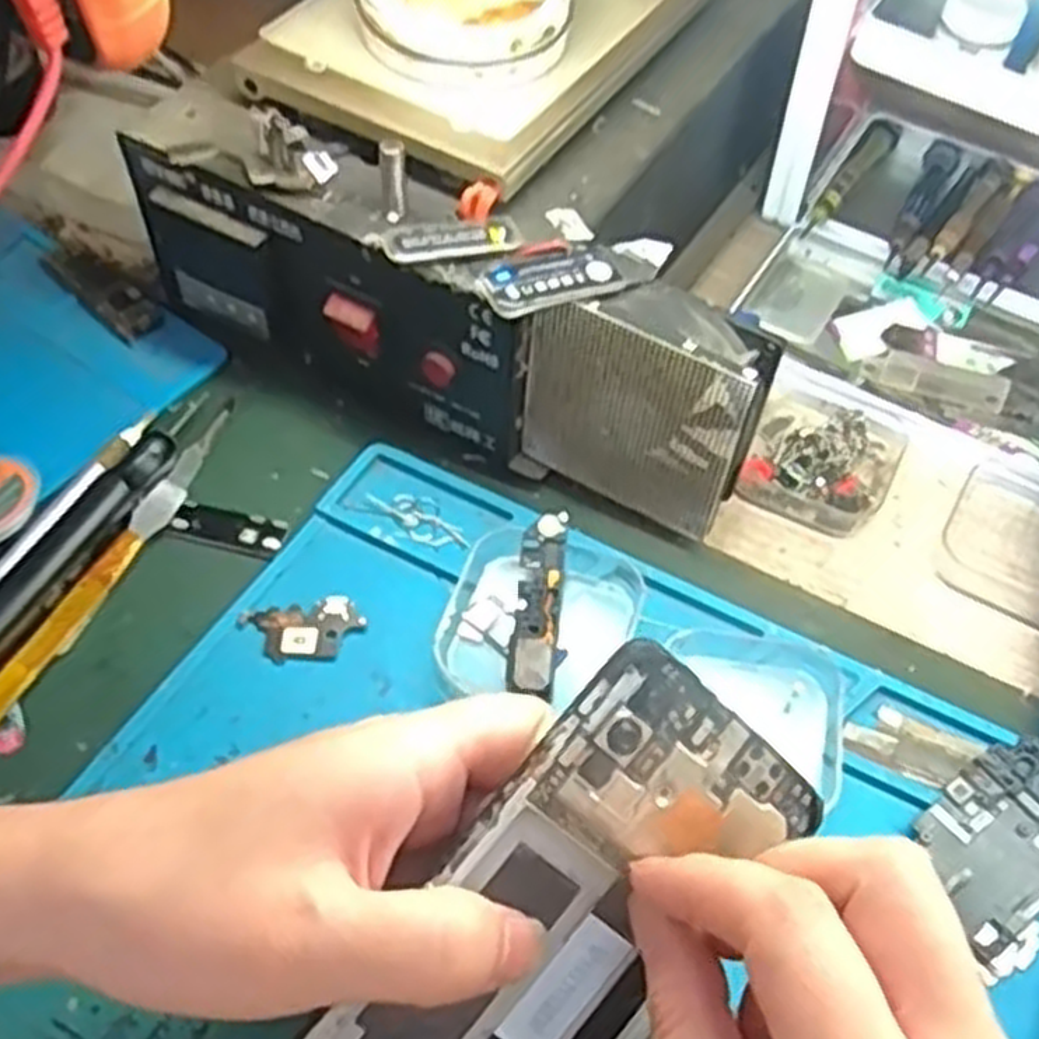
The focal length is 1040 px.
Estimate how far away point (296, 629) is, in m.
0.362
